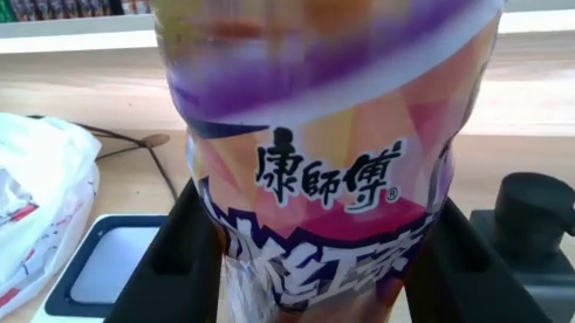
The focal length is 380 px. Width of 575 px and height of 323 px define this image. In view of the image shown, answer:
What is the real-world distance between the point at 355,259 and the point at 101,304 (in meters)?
0.206

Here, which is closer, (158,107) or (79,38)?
(79,38)

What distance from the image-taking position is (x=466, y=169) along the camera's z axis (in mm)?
443

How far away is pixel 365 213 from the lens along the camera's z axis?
73 mm

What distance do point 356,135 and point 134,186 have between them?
1.497 ft

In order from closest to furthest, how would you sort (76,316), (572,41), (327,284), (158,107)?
(327,284) < (76,316) < (572,41) < (158,107)

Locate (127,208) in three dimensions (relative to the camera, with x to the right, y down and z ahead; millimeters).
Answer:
(-184, 54, 429)

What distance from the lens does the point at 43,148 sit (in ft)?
1.476

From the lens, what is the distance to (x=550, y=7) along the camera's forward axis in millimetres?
353

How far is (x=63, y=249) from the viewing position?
34.6cm

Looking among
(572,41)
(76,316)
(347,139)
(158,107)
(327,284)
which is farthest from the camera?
(158,107)

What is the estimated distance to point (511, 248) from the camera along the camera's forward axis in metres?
0.193

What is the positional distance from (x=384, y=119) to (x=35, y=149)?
0.508m

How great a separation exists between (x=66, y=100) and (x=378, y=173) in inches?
26.86

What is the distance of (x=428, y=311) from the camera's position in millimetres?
87

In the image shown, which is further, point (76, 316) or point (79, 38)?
point (79, 38)

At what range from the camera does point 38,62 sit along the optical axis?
597mm

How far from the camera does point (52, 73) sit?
60.2 cm

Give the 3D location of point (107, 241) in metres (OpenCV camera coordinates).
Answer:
(-0.133, 0.059, 0.276)

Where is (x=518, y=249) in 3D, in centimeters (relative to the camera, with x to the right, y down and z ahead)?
(11.5, 4.4, 19.1)

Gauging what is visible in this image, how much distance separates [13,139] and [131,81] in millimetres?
182

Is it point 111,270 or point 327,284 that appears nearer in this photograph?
point 327,284

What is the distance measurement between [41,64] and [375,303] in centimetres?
68.0
